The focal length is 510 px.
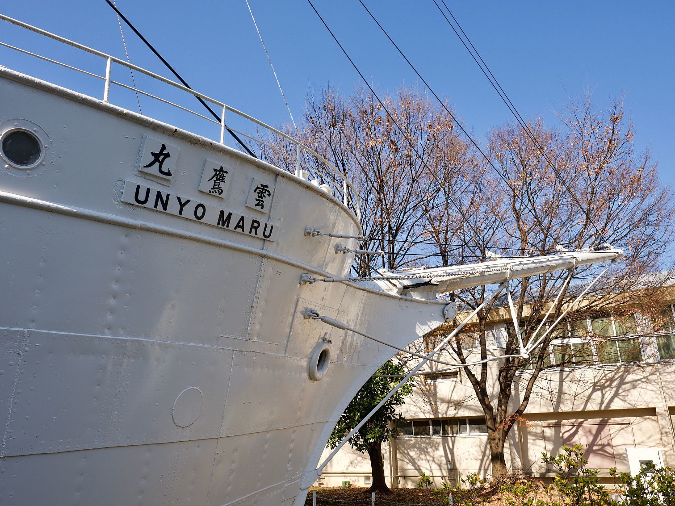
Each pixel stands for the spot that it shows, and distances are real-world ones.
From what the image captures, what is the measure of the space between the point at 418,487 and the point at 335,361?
487 inches

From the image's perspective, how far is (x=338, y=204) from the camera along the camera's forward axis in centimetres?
657

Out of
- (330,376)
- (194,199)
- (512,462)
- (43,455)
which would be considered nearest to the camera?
(43,455)

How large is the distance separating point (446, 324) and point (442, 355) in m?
3.40

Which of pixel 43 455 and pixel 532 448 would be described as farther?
pixel 532 448

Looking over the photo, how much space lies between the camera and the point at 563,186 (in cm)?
1574

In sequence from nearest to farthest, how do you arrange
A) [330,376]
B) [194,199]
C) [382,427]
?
[194,199]
[330,376]
[382,427]

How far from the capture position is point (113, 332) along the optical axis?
170 inches

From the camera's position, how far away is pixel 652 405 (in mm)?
16434

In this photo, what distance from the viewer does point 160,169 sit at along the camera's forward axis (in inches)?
183

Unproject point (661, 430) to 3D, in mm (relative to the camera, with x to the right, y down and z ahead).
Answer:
(10283, 5626, 16215)

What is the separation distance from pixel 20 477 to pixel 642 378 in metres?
18.1

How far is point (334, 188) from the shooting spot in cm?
771

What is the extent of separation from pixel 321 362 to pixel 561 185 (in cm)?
1194

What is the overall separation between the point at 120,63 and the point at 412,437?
18.4m

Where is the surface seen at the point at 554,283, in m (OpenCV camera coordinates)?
(6.74, 0.96, 15.87)

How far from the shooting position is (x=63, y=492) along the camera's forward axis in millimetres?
4077

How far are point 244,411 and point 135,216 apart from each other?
2390 millimetres

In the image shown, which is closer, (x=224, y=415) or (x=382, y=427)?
(x=224, y=415)

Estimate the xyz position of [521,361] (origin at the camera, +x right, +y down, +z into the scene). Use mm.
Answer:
(5653, 3315, 15657)

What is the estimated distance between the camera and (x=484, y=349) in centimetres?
1674

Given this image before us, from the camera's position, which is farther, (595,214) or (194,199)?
(595,214)

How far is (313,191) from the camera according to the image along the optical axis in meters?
6.07
